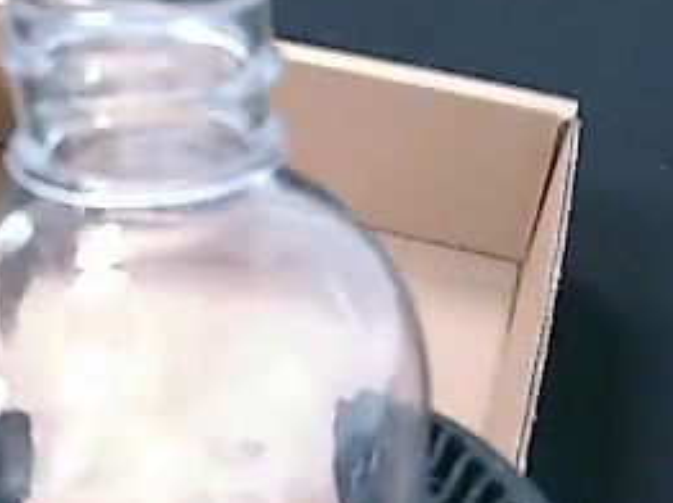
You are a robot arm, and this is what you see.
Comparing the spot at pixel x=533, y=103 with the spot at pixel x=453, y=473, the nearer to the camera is the spot at pixel x=453, y=473.
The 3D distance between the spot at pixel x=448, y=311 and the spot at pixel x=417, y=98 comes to 51 mm.
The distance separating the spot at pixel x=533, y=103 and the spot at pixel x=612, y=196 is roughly 59 mm.
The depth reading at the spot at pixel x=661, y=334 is 280 mm.
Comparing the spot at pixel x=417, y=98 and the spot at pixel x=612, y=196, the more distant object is the spot at pixel x=612, y=196.
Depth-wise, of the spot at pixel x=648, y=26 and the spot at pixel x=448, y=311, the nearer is the spot at pixel x=448, y=311.
